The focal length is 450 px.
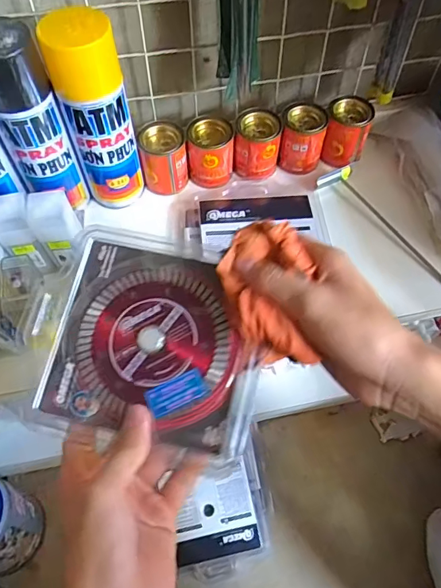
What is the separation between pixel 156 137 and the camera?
53.3 cm

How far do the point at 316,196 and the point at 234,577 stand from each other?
54.3cm

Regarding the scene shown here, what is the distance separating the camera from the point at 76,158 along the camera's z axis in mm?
498

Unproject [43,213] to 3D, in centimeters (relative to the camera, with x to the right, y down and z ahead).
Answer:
(-16.7, -7.6, 42.9)

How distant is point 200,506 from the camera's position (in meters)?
0.676

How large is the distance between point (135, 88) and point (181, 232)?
0.606ft

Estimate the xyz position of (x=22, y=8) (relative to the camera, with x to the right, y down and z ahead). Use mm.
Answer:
(-200, -289, 458)

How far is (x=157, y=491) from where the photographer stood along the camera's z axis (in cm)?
30.5

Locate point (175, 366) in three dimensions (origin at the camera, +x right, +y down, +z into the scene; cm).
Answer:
(-3.1, 5.1, 32.0)

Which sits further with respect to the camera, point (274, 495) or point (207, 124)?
point (274, 495)

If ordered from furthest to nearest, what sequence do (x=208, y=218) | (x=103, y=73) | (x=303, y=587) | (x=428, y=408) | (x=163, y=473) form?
(x=303, y=587), (x=208, y=218), (x=103, y=73), (x=163, y=473), (x=428, y=408)

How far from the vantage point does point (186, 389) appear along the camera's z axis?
316 mm

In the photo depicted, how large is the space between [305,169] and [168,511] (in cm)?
43.8

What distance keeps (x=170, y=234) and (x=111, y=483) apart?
1.077ft

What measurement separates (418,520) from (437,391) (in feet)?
2.063

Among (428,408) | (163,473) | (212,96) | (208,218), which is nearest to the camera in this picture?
(428,408)

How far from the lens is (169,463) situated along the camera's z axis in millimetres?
308

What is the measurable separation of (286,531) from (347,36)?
687 millimetres

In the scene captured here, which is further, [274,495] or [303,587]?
[274,495]

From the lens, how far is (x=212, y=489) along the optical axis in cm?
68.3

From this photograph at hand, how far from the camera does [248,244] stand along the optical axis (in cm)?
31.5

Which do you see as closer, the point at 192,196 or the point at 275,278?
the point at 275,278

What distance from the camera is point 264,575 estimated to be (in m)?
0.649
